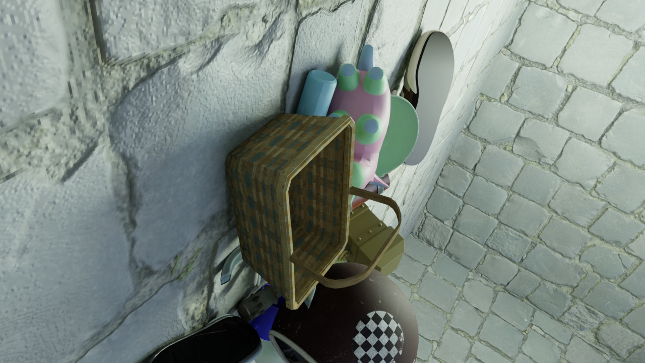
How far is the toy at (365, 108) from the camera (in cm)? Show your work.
Edge pixels: (369, 44), (369, 190)
Real size ≈ 22.0 cm
Size in pixels = 190 - 44 = 146 px
Focal length ≈ 460 px
Depth = focal length · real size / size in pixels = 460 · 22.0 / 146 = 69.3 cm
